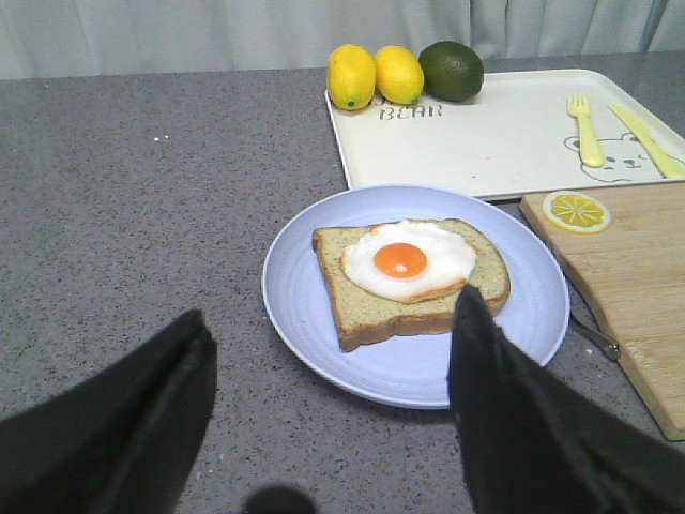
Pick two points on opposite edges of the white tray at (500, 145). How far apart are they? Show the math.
Actual size ≈ 37.7 cm
Edge pixels: (340, 153), (656, 118)
Size in pixels = √((656 - 340)² + (153 - 118)²) = 318 px
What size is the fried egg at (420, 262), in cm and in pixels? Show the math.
Actual size ≈ 9.6 cm
Edge pixels: (349, 245), (469, 275)
Size in pixels = √((469 - 349)² + (275 - 245)²) = 124 px
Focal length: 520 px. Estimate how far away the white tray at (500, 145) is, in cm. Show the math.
Depth = focal length × actual size / size in pixels = 520 × 37.7 / 318 = 61.6 cm
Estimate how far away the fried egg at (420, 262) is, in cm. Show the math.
Depth = focal length × actual size / size in pixels = 520 × 9.6 / 124 = 40.3 cm
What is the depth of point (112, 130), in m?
0.616
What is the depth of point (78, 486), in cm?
6.7
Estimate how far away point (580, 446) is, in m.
0.071
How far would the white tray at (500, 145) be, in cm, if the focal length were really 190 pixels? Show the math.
Depth = focal length × actual size / size in pixels = 190 × 37.7 / 318 = 22.5 cm
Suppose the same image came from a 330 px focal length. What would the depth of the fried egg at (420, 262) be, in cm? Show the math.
Depth = focal length × actual size / size in pixels = 330 × 9.6 / 124 = 25.5 cm
